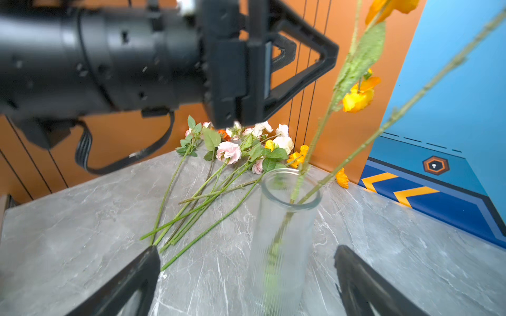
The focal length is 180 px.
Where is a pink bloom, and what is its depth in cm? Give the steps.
Location: (229, 150)
Opposite edges: (216, 151), (241, 154)
Apparent size = sqrt((241 - 216)**2 + (154 - 151)**2) = 25 px
Real size ~ 7.7 cm
Distance = focal length * real size / apparent size = 180 * 7.7 / 25 = 55.4 cm
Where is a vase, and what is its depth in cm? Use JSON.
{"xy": [282, 245], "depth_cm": 20.2}
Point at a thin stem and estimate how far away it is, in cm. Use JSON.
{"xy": [171, 261], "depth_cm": 32.4}
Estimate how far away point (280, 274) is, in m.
0.217
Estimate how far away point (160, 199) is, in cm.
46.1
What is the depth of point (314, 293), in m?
0.290
